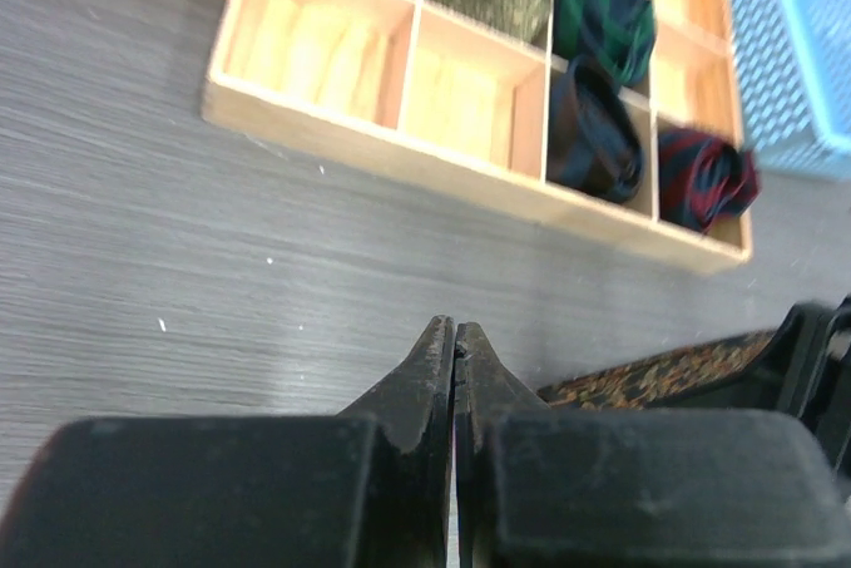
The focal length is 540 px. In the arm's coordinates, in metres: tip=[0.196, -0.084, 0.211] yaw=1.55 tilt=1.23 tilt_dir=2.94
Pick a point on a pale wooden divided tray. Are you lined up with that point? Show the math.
Pale wooden divided tray: at (360, 75)
Spot straight below the gripper: (302, 394)
Offset right in the image ≈ 0.018 m
Offset up in the image ≈ 0.223 m
Image right, in the arm's axes = (cos(yaw), sin(yaw)) = (cos(1.55), sin(1.55)) = (0.021, 1.000)
Image up, in the arm's axes = (-sin(yaw), cos(yaw)) = (-1.000, 0.021)
Move = offset right * image right + offset up * image up = 0.018 * (0.021, 1.000) + 0.223 * (-1.000, 0.021) = (-0.223, 0.023) m
New position = tip + move = (0.196, -0.084) + (-0.223, 0.023) = (-0.027, -0.061) m
Distance to move = sqrt((-0.223)^2 + 0.023^2) = 0.224 m
Lined up (within 0.02 m)? 0.224 >= 0.02, so no
